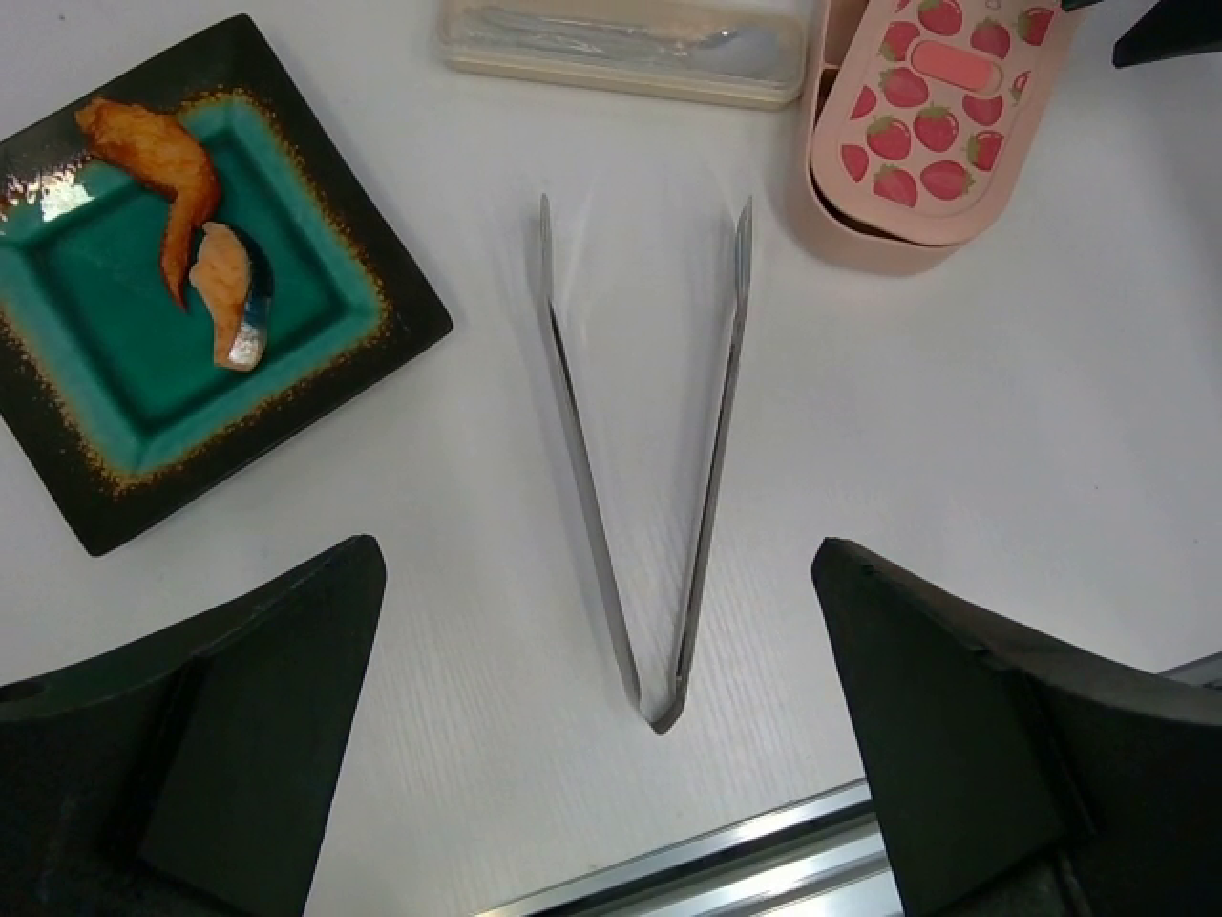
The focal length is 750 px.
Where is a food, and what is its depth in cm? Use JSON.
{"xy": [222, 276], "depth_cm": 37.1}
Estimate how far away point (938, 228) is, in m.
0.366
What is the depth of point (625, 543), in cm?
38.4
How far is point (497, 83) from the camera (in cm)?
41.6
